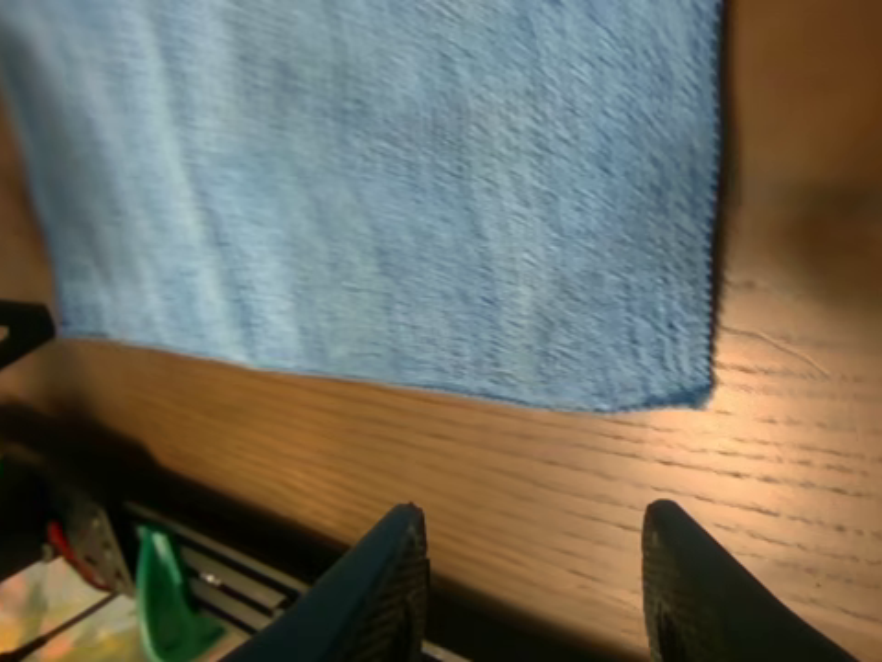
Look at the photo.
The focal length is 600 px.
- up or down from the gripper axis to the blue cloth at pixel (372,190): up
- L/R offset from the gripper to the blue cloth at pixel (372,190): left by 4.5 centimetres
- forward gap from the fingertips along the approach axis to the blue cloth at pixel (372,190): 9.8 centimetres
